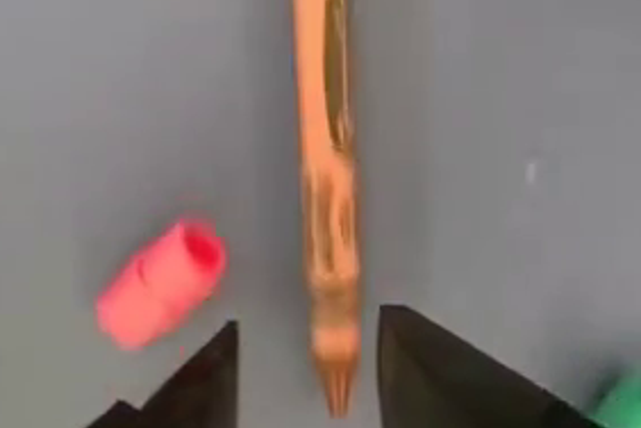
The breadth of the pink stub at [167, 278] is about 0.013 m.
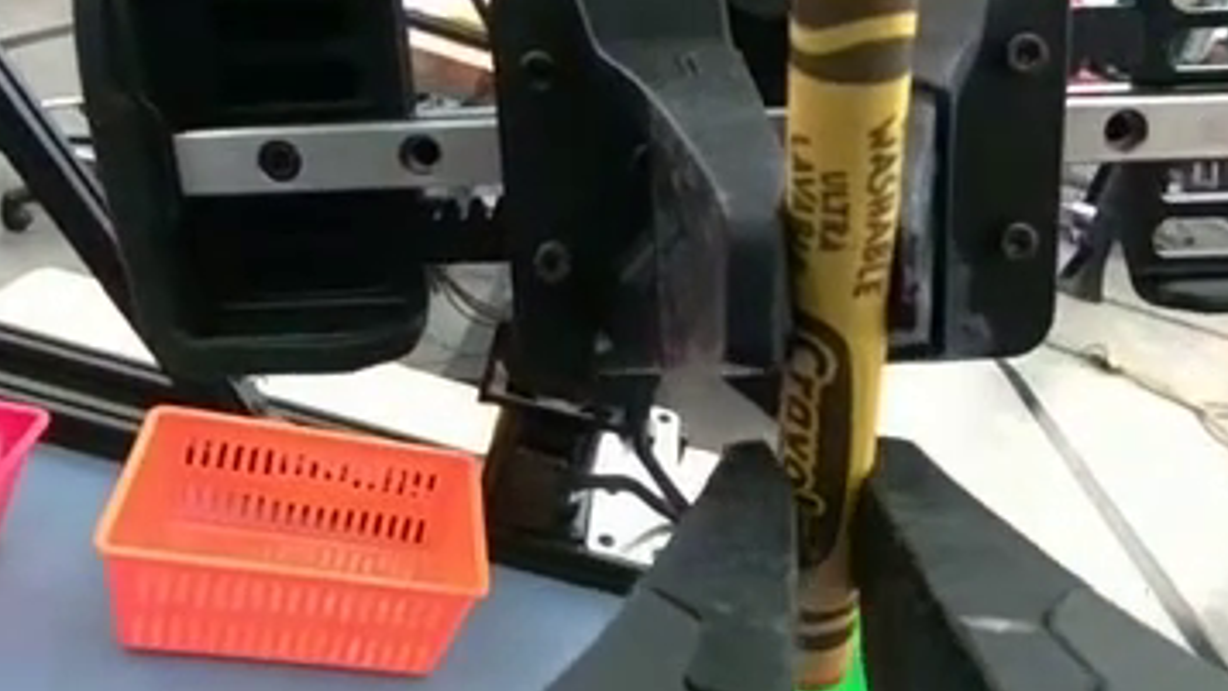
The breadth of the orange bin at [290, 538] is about 0.155 m.
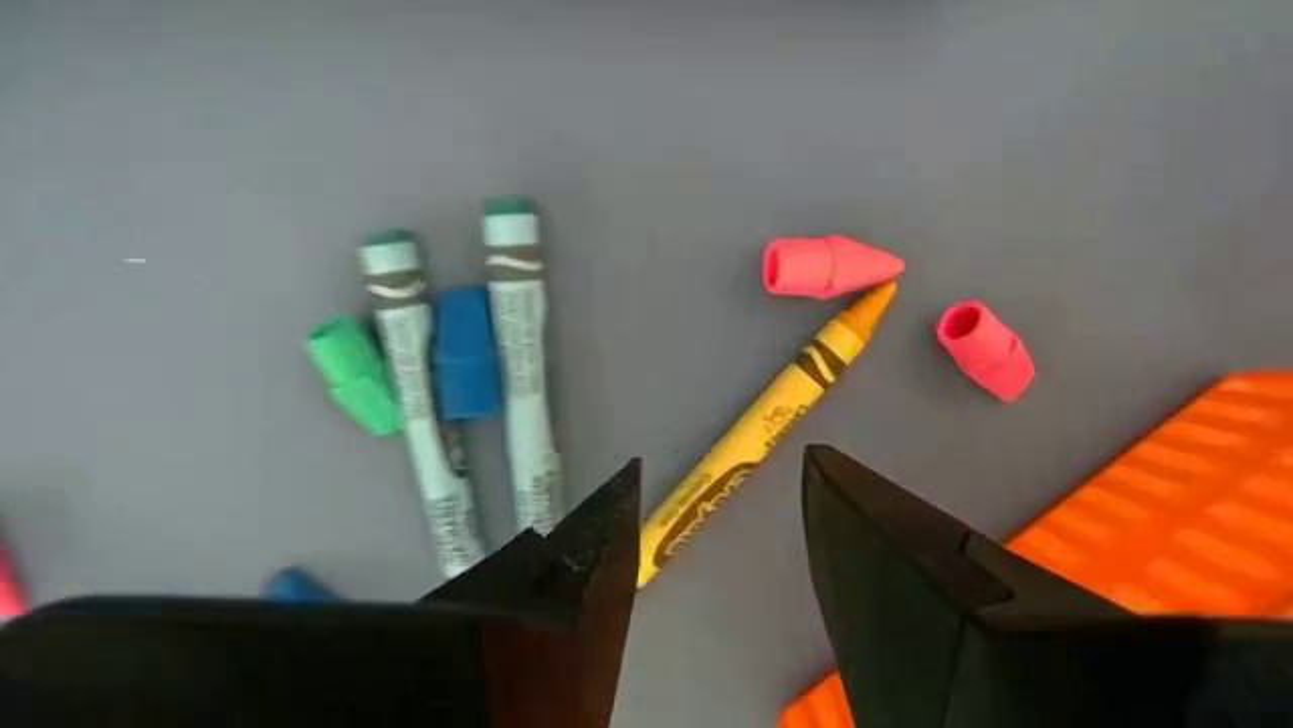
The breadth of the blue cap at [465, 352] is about 0.012 m.
